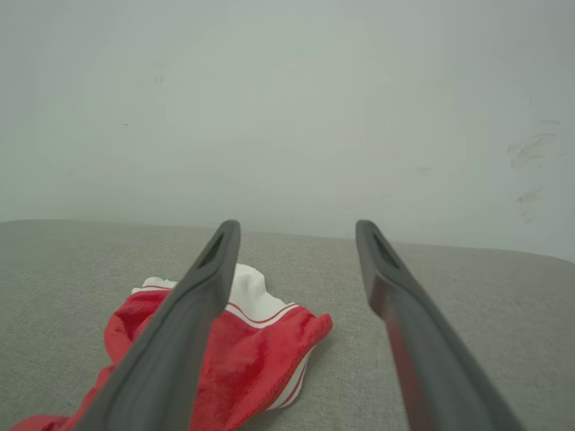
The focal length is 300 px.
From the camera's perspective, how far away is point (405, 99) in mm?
538

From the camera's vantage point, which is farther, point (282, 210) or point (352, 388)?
point (282, 210)

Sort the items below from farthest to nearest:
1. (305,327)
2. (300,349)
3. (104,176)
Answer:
(104,176) → (305,327) → (300,349)

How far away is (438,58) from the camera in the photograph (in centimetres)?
50.1

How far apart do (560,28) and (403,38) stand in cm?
25.6

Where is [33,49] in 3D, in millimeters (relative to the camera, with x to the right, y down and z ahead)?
(-584, -382, 653)

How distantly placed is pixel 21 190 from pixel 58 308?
0.74 m

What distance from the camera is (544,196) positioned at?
551 millimetres

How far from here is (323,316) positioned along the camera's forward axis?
261mm

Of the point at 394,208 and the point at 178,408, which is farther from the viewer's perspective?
the point at 394,208

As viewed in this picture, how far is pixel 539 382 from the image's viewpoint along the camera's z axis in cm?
22.7

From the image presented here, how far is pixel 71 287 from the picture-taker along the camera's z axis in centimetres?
36.2

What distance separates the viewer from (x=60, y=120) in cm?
71.2

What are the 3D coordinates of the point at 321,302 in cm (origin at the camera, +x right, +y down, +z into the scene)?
(3.7, 9.5, 32.0)

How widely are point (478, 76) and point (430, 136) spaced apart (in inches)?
4.96

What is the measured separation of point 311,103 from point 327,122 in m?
0.05

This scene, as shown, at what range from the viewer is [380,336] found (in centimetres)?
27.5

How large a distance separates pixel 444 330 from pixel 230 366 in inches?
7.13

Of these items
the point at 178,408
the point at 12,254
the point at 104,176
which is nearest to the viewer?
the point at 178,408

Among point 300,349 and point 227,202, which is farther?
point 227,202

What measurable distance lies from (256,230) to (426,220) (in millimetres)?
387

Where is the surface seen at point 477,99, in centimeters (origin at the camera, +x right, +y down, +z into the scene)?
(34.7, -21.2, 51.3)

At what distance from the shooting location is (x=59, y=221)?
0.59m
